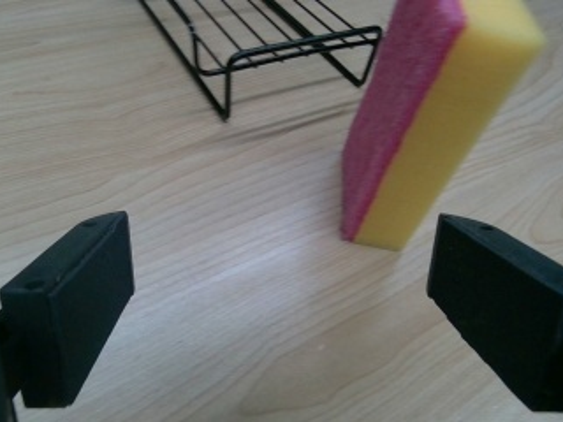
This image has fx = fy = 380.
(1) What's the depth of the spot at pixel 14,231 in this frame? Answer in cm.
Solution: 16.8
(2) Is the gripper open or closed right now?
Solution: The gripper is open, with a wide gap between its two black fingers.
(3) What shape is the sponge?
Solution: It is a rectangular block.
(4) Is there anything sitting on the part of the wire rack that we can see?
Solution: No, the visible part of the rack is empty.
